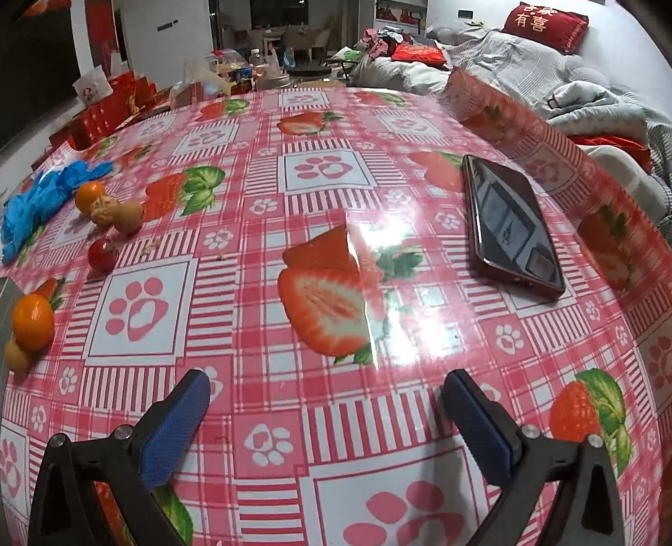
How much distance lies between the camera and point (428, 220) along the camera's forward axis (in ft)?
0.596

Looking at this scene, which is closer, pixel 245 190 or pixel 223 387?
pixel 223 387

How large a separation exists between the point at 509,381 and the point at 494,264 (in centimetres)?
7.0

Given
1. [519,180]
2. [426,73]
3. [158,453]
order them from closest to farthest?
[158,453]
[519,180]
[426,73]

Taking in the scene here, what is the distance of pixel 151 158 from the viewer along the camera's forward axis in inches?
10.27

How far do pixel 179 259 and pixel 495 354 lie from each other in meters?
0.188

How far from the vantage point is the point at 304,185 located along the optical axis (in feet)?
0.667

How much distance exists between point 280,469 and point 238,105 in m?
0.461

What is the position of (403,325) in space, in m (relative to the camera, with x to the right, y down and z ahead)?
(0.032, 0.025, 0.129)

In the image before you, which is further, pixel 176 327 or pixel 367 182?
pixel 367 182

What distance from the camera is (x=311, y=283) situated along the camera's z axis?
0.143 metres

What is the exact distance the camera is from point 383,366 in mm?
115

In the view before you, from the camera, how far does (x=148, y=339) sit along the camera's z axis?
0.117 metres

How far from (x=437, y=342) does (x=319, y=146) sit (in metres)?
0.211

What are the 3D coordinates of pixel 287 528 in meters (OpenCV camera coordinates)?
(-0.017, 0.095, 0.069)

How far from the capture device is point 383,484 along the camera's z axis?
0.082 meters

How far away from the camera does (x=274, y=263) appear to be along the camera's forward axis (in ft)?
0.498

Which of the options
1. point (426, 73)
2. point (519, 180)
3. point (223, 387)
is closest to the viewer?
point (223, 387)

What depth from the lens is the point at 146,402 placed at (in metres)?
0.097

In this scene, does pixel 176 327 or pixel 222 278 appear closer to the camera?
pixel 176 327

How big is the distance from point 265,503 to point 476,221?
19.9cm

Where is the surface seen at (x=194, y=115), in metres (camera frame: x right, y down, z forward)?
(-0.222, -0.259, 0.352)

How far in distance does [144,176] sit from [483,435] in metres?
0.338
